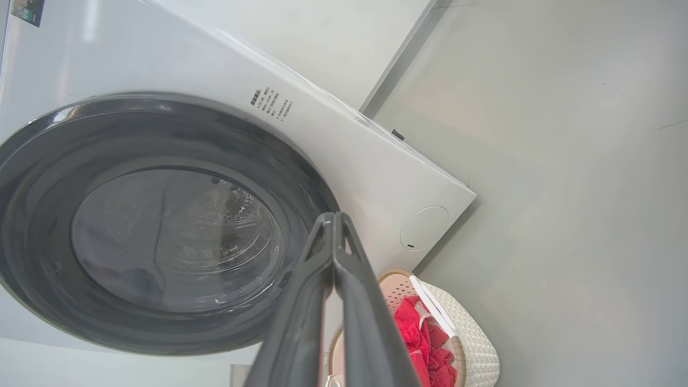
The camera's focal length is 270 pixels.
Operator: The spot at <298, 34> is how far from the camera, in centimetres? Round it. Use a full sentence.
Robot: The z-distance from the camera to the spot at <298, 34> is 80 cm.
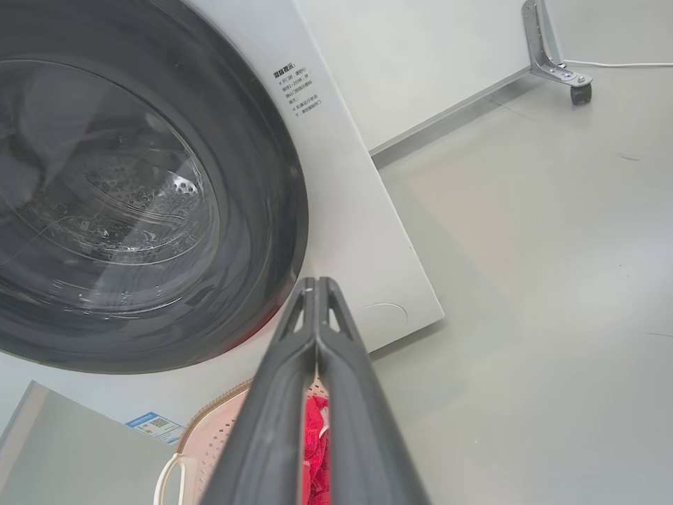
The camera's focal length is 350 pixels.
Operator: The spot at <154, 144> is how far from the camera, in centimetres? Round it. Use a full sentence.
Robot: The z-distance from the camera to the spot at <154, 144> is 38 cm.
